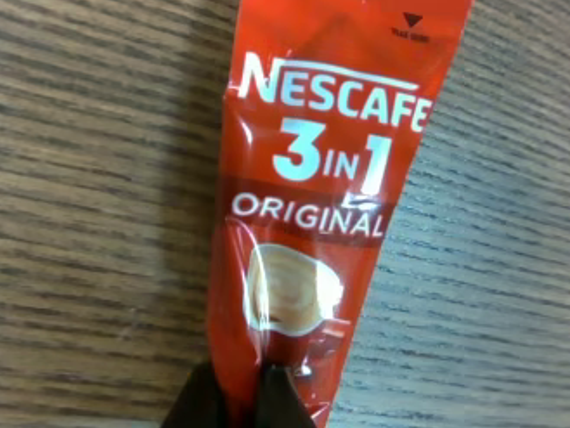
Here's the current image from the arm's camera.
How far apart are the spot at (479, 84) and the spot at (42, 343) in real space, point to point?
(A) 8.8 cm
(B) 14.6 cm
(A)

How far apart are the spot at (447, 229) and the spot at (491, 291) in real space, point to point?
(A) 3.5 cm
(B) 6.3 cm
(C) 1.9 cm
(C)

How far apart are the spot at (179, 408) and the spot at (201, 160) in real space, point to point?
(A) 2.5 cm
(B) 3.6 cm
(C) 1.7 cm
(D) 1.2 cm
(B)

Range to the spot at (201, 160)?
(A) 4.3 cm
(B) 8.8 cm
(B)

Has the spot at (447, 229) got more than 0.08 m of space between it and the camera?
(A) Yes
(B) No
(A)

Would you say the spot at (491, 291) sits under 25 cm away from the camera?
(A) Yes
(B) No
(A)

